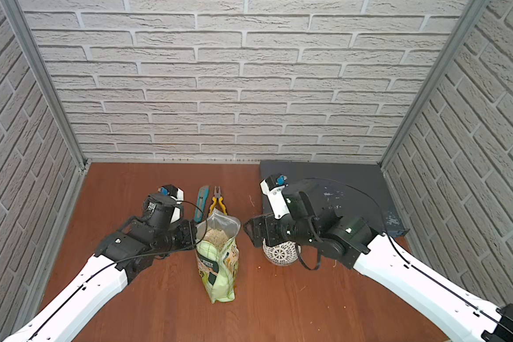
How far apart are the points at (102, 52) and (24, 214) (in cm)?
52.2
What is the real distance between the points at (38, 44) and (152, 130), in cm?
42.2
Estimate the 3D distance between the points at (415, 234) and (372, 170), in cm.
29.6
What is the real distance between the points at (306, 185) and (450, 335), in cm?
29.6
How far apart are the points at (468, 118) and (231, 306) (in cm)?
81.9
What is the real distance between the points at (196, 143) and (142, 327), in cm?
66.6
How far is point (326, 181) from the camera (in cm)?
112.1
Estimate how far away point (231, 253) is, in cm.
83.0
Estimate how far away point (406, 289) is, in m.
0.47
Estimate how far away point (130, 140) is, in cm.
118.9
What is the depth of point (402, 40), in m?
0.91
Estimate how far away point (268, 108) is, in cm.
109.1
